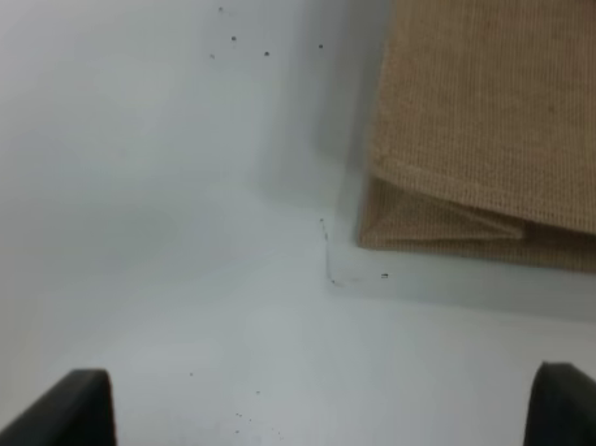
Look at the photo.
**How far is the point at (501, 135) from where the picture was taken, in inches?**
13.9

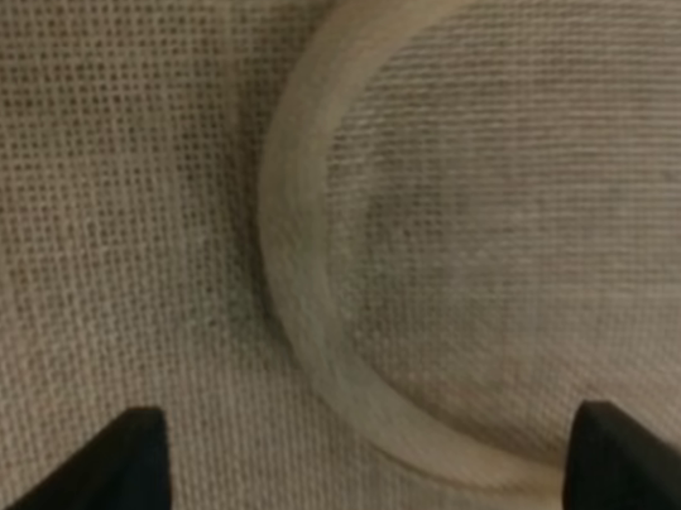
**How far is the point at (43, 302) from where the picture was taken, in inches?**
6.8

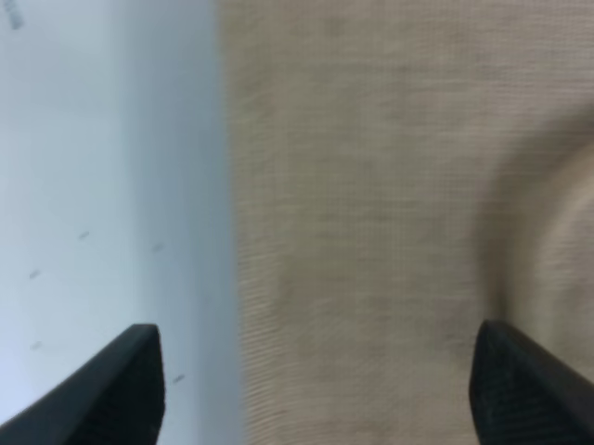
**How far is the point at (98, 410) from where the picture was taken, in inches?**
3.5

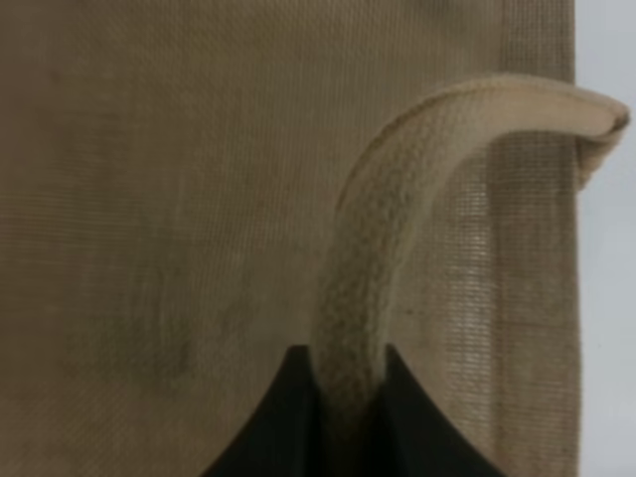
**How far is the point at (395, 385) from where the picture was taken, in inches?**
4.0

